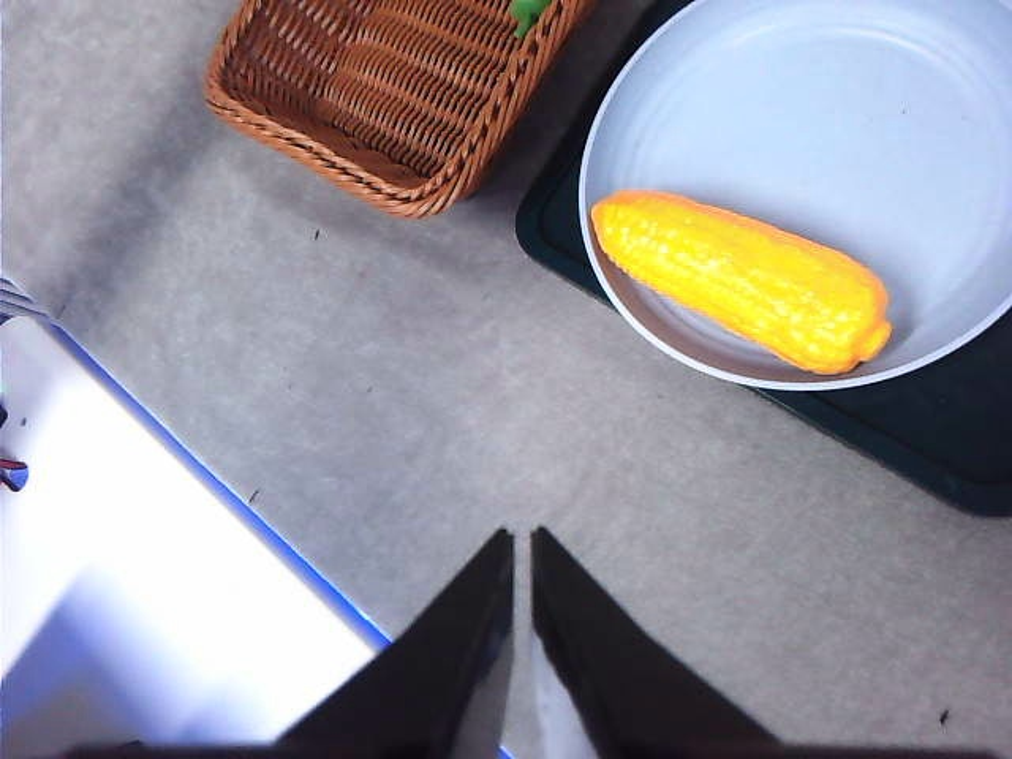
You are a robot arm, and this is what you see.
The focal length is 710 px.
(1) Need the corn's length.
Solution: The longest side of the corn is approximately 5.4 inches.
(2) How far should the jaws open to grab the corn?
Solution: A grasp on the corn requires a jaw opening of about 1.8 inches.
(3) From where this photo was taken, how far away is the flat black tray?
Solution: The distance from the camera to the flat black tray is 11.5 inches.
